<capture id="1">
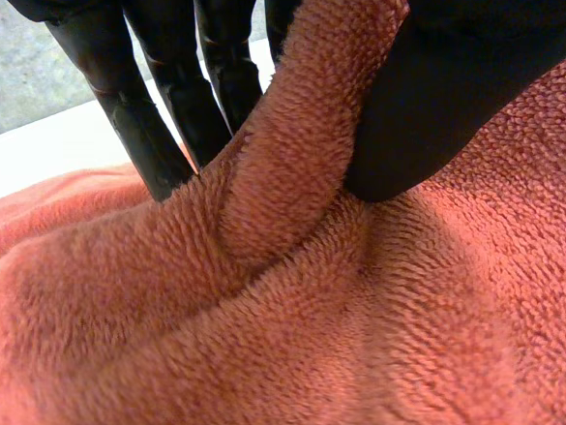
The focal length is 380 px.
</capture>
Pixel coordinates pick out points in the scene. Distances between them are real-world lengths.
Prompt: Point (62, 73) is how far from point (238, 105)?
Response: approximately 587 mm

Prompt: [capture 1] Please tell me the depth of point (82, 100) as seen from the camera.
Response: approximately 622 mm

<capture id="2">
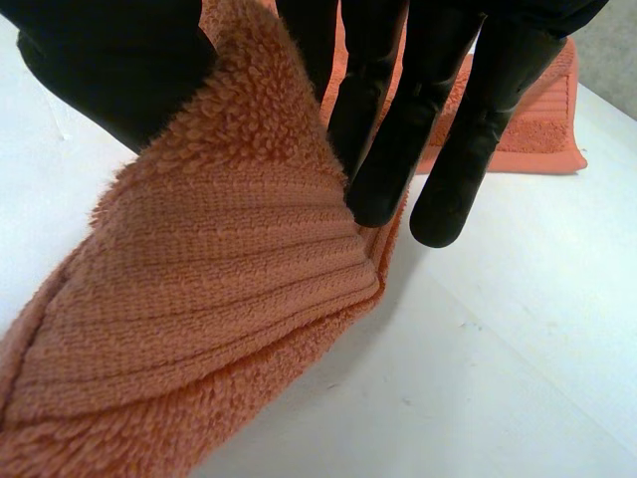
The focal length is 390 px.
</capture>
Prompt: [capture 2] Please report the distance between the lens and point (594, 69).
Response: approximately 529 mm

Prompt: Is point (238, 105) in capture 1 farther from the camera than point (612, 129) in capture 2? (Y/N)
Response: N

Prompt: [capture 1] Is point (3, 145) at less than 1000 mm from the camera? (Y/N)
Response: Y

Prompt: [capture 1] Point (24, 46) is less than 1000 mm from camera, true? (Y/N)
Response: Y

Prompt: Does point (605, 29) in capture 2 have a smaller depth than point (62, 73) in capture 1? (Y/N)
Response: Y

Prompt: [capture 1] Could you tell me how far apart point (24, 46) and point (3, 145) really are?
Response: approximately 158 mm

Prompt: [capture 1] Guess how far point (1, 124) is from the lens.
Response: approximately 545 mm

